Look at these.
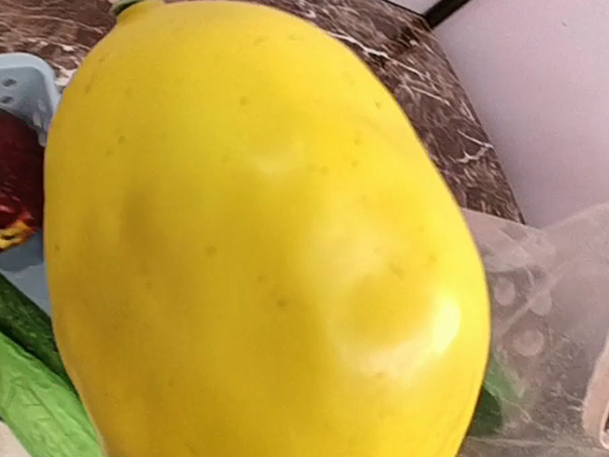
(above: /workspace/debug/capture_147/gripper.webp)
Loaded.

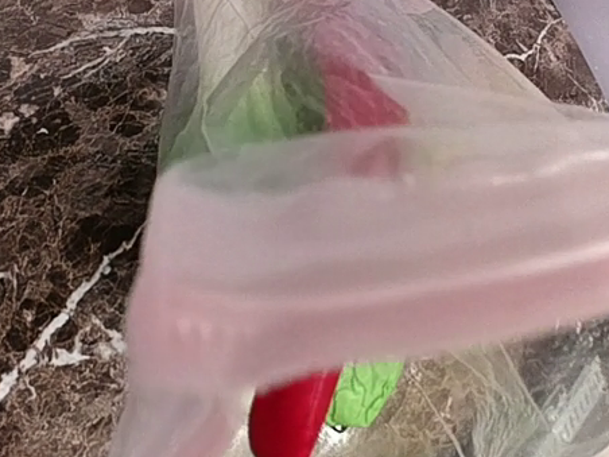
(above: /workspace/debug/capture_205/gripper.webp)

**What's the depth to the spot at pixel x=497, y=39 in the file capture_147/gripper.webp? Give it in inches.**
32.2 in

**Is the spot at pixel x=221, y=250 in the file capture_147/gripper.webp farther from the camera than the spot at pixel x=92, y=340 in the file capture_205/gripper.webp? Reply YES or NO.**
NO

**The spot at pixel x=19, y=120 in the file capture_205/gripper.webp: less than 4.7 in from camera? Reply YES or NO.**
NO

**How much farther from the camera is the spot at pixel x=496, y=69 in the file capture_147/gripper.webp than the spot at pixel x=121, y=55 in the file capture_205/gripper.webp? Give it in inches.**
22.9 in

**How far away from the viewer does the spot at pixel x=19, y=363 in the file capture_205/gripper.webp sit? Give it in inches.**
7.7 in

